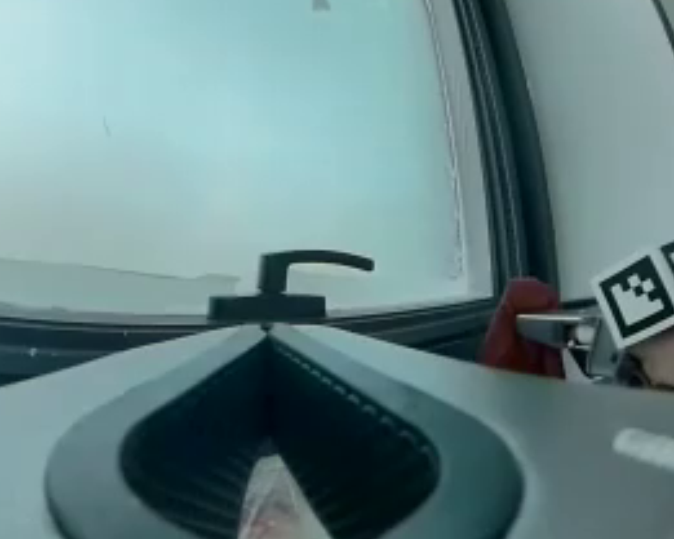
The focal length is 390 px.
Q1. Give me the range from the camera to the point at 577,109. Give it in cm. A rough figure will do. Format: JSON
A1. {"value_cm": 57}

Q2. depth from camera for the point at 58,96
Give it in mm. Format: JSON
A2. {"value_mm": 251}

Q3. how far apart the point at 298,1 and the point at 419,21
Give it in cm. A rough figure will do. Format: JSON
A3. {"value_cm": 29}

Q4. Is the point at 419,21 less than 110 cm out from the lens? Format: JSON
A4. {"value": true}

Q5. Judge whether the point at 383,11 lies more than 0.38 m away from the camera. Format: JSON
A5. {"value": true}

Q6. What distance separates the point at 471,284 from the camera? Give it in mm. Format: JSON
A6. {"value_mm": 640}

